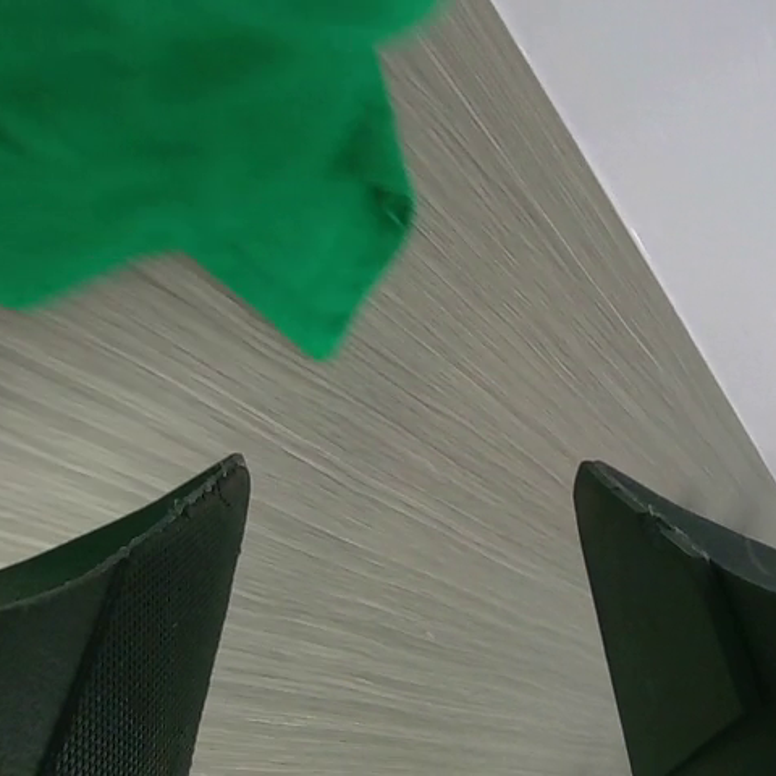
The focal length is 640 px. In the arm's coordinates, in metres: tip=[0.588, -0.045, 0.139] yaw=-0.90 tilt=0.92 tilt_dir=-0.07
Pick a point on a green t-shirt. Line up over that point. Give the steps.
Green t-shirt: at (94, 136)
Where the gripper would land: (208, 381)
Error right in the picture ≈ -0.036 m
Error up in the picture ≈ 0.080 m
Picture right, in the arm's axes = (cos(yaw), sin(yaw)) = (cos(-0.90), sin(-0.90)) = (0.622, -0.783)
Picture up, in the arm's axes = (-sin(yaw), cos(yaw)) = (0.783, 0.622)
Move = error right × picture right + error up × picture up = -0.036 × (0.622, -0.783) + 0.080 × (0.783, 0.622) = (0.040, 0.078) m
Target = tip + move = (0.588, -0.045) + (0.040, 0.078) = (0.628, 0.033) m
Distance to move = √(0.040² + 0.078²) = 0.088 m
Lined up to begin with (within 0.02 m)? 0.088 ≥ 0.02, so no
